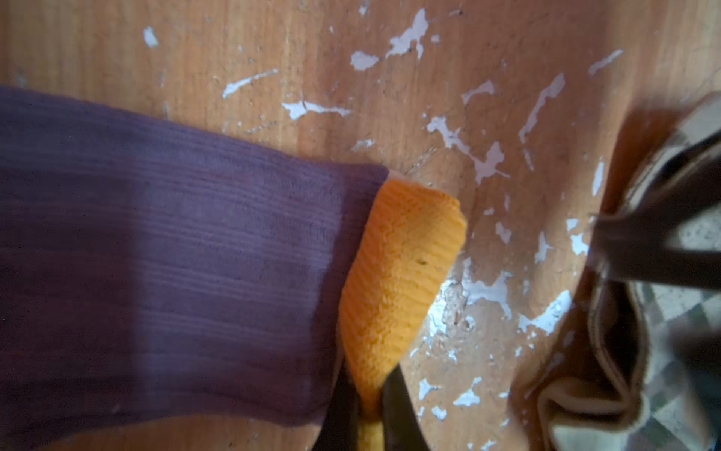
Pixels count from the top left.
Input: Please report the distance between the lens and the purple sock seen at column 175, row 254.
a: 0.08 meters
b: 0.05 meters
Output: a: 0.08 meters
Input: Please report the distance between the lens and pixel column 114, row 200.
a: 0.05 meters
b: 0.03 meters
c: 0.08 meters
d: 0.11 meters
Output: c: 0.08 meters
Input: Please report the distance between the lens and pixel column 632, row 295.
a: 0.11 meters
b: 0.23 meters
c: 0.47 meters
Output: a: 0.11 meters
Input: Please report the distance between the lens and pixel column 555, row 288.
a: 0.49 meters
b: 0.12 meters
c: 0.24 meters
Output: b: 0.12 meters
Input: Please report the distance between the lens and pixel column 484, row 259.
a: 0.06 meters
b: 0.21 meters
c: 0.11 meters
Output: c: 0.11 meters
Input: Please report the distance between the lens and pixel column 584, row 426.
a: 0.11 meters
b: 0.18 meters
Output: a: 0.11 meters
